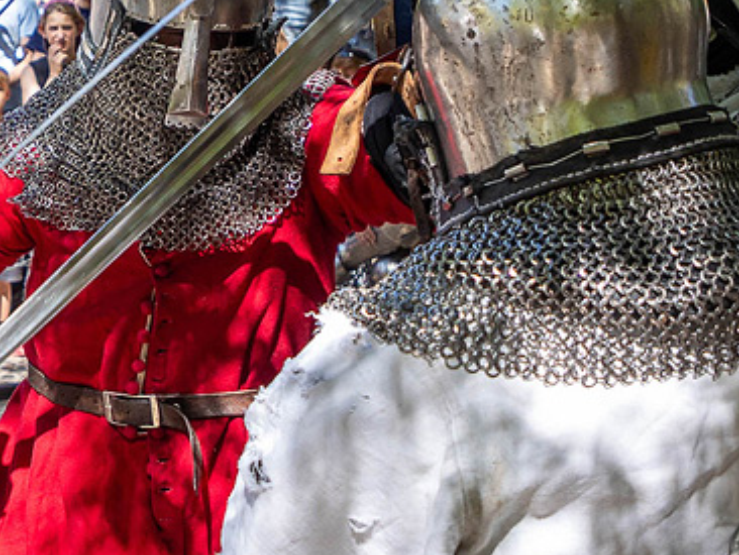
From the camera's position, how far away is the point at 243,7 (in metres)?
3.09

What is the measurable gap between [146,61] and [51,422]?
76cm

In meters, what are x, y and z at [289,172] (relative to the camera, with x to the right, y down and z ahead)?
(-0.16, -0.21, 2.98)

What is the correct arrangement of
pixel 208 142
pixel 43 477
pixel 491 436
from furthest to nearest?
pixel 43 477, pixel 208 142, pixel 491 436

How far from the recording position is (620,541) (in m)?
1.68

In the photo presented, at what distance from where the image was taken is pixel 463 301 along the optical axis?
170cm

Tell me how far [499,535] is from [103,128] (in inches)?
63.5

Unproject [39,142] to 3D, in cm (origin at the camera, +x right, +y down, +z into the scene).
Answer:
(-67, -27, 299)

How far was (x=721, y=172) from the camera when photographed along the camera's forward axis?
5.82 ft

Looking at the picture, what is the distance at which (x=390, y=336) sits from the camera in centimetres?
169

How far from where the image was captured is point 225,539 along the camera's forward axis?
5.85ft

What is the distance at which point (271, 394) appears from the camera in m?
1.74

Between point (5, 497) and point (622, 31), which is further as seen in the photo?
point (5, 497)

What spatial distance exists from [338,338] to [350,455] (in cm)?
15

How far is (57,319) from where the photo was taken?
2946 millimetres

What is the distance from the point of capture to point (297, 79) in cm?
225

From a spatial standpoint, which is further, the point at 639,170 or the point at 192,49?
the point at 192,49

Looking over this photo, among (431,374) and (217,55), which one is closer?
(431,374)

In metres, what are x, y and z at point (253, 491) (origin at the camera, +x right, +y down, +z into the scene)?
(-0.13, 0.24, 1.72)

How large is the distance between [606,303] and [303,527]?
0.42 metres

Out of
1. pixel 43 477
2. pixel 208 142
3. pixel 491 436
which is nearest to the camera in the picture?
pixel 491 436

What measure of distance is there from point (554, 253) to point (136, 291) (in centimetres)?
140

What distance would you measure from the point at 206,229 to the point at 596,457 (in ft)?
4.67
